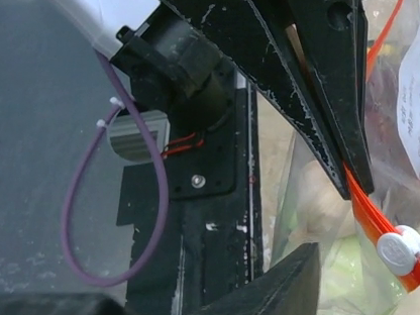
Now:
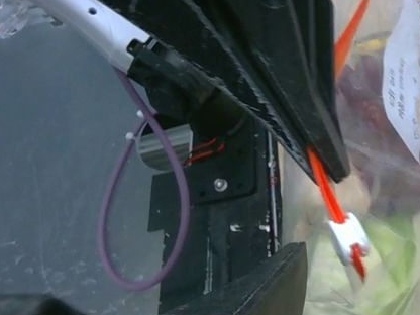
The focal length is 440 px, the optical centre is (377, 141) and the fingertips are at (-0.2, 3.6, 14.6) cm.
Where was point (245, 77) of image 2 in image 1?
[297, 92]
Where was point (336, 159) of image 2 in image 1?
[368, 175]
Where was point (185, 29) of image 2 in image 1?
[248, 42]
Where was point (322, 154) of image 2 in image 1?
[356, 171]
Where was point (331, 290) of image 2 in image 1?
[328, 299]
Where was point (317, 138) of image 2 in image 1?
[354, 155]
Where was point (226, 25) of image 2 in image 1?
[282, 38]
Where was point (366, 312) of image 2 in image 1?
out of view
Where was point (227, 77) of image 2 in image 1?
[279, 91]
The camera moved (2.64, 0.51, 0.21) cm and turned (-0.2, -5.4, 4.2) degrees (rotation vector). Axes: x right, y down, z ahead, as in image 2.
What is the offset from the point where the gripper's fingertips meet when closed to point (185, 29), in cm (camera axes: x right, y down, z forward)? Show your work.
Match in image 1: (248, 42)
Lens distortion: small
With the camera's turn undone = (248, 42) rotated by (0.2, 5.4, -4.2) degrees = (285, 51)
Shift in x = 285 - 185 = 100 px
Pixels from centre = 285 - 377 = -92 px
Depth = (focal length · move right - pixels from centre · move ahead) / shift = (440 · 2.64 - (-92) · 0.21) / 100 = (1161.6 - (-19.32)) / 100 = 1180.92 / 100 = 11.8 cm
Right of the camera = (x - centre x) · depth / focal length = (185 - 377) · 11.8 / 440 = -5.1 cm
Down from the camera = (y - centre y) · depth / focal length = (29 - 141) · 11.8 / 440 = -3.0 cm
Offset = (right, down, depth) - fingertips = (-5.1, -3.0, 11.8) - (-0.2, 3.6, 14.6) = (-4.9, -6.6, -2.8) cm
Is that point where the fingertips would close? no
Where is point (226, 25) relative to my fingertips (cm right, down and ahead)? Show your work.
Match in image 1: (282, 38)
Lens distortion: small
With the camera's turn undone = (282, 38) rotated by (0.2, 5.4, -4.2) degrees = (317, 44)
Shift in x = 317 - 226 = 91 px
Pixels from centre = 317 - 377 = -60 px
Depth = (focal length · move right - pixels from centre · move ahead) / shift = (440 · 2.64 - (-60) · 0.21) / 91 = (1161.6 - (-12.6)) / 91 = 1174.2 / 91 = 12.9 cm
Right of the camera = (x - centre x) · depth / focal length = (226 - 377) · 12.9 / 440 = -4.4 cm
Down from the camera = (y - centre y) · depth / focal length = (25 - 141) · 12.9 / 440 = -3.4 cm
Offset = (right, down, depth) - fingertips = (-4.4, -3.4, 12.9) - (-0.2, 3.6, 14.6) = (-4.2, -7.0, -1.7) cm
Is that point where the fingertips would close? no
